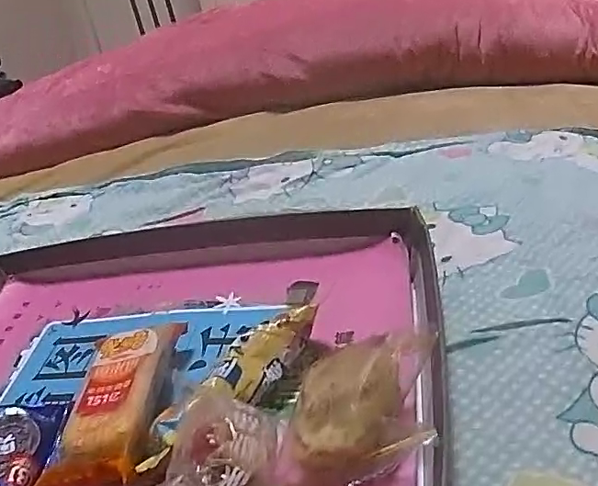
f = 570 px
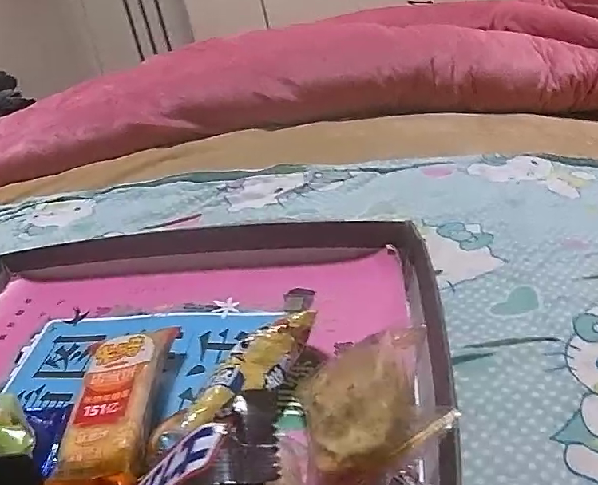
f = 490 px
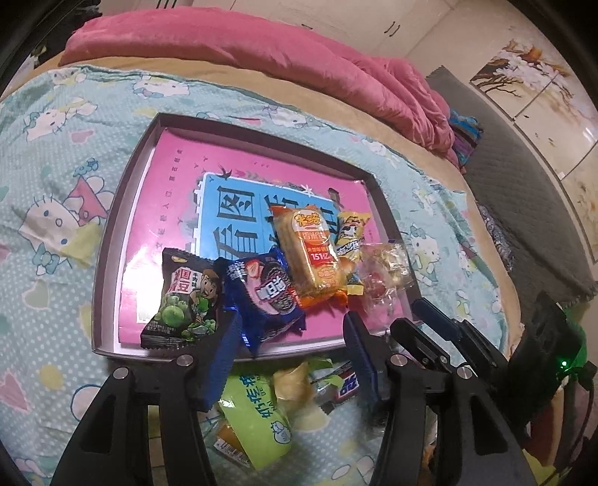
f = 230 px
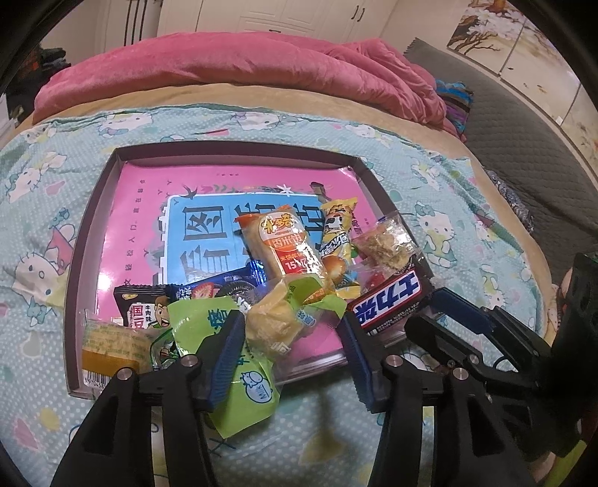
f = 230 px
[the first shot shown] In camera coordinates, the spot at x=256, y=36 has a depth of 27.0 inches.
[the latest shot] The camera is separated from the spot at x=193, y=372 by 2.7 inches.
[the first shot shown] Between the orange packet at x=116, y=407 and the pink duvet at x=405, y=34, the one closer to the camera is the orange packet.
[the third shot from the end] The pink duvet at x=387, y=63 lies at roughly 24.4 inches from the camera.
